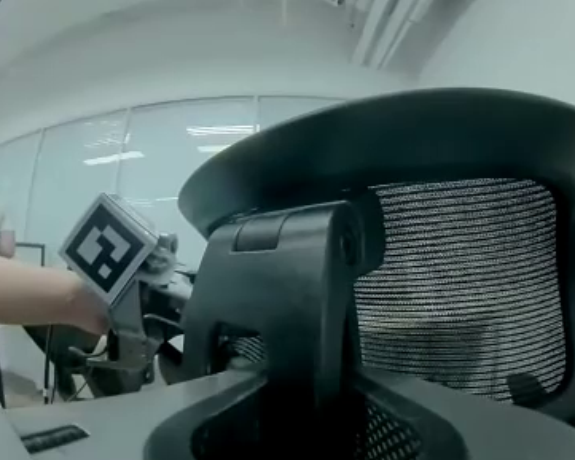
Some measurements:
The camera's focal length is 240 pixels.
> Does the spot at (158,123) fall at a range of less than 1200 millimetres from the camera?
no
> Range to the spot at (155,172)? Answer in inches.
68.2 inches, roughly.
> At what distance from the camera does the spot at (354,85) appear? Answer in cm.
The depth is 182.7 centimetres.
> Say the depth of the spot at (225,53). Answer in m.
Looks like 1.838 metres.
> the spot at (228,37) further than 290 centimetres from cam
no
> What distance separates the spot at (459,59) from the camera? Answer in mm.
Depth: 1211 millimetres.
